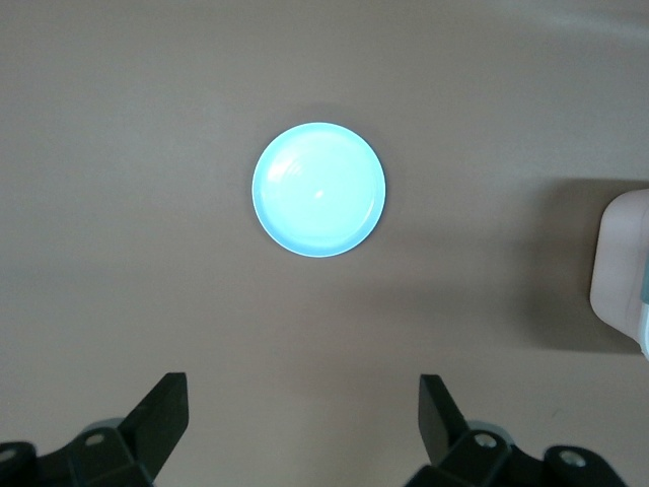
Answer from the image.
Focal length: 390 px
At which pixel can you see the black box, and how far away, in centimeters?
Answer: I'd need a view that shows the black box, and this one doesn't.
Where in the image can you see a light blue plate?
Answer: (318, 191)
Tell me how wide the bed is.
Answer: There isn't a bed in this view.
